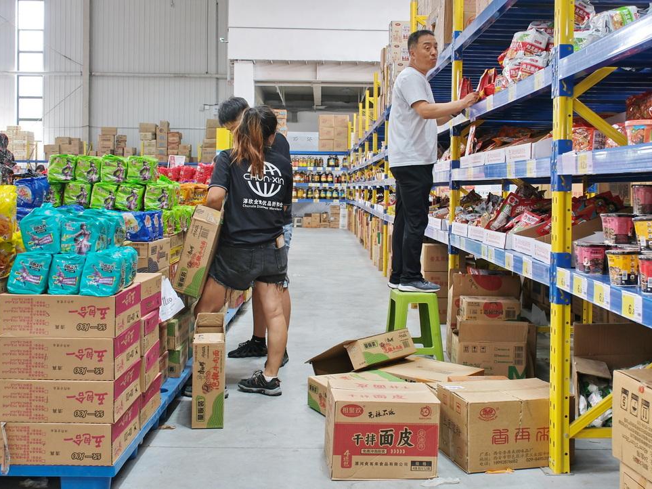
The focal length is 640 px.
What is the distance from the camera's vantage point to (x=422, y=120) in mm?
3814

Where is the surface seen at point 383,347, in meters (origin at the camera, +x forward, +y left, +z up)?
(3.23, -0.29, -0.52)

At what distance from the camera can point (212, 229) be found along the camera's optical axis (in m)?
3.34

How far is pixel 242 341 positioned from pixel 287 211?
4.31ft

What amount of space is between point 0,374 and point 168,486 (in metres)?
0.71

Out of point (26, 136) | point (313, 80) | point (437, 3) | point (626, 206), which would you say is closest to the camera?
point (626, 206)

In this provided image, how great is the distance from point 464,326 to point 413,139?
1146mm

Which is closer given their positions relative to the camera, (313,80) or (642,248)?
(642,248)

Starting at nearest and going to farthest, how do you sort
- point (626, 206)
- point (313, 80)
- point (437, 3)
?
point (626, 206), point (437, 3), point (313, 80)

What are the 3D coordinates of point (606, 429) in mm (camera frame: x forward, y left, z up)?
(2518, -1070, -710)

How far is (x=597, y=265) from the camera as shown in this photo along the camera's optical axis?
2347mm

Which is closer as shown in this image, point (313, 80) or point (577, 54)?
point (577, 54)

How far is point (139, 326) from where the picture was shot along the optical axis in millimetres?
2510

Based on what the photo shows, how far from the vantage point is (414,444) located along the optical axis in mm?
2395

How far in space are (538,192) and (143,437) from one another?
261cm

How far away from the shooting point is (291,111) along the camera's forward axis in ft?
76.0

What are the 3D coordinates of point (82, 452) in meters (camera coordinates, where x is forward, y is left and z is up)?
(2.16, 0.84, -0.72)

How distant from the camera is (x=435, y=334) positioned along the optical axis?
3.61m

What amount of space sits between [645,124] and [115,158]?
8.43 ft

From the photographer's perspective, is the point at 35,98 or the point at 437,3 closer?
the point at 437,3

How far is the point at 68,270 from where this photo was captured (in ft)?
7.15

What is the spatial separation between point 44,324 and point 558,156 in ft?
6.52

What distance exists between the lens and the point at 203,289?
3.49 meters
